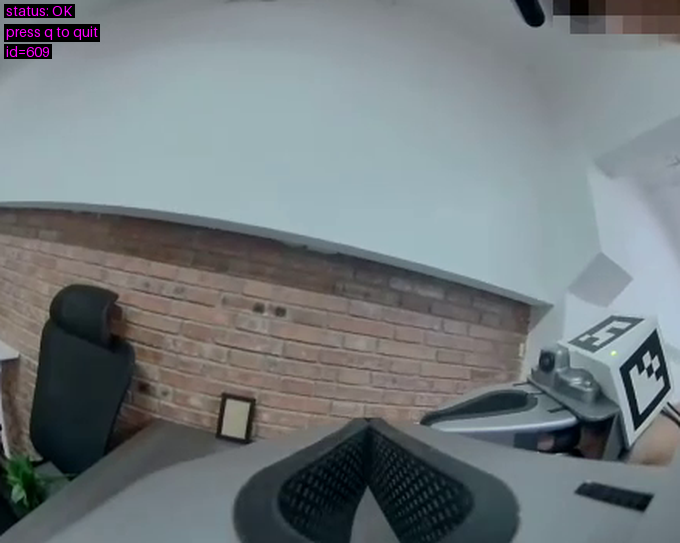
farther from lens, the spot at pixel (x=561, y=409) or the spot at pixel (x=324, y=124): spot at pixel (x=324, y=124)
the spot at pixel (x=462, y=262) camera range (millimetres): 740
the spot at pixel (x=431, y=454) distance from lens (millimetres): 64
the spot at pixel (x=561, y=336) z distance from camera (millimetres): 697
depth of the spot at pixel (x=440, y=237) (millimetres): 745
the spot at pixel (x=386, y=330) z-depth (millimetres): 815
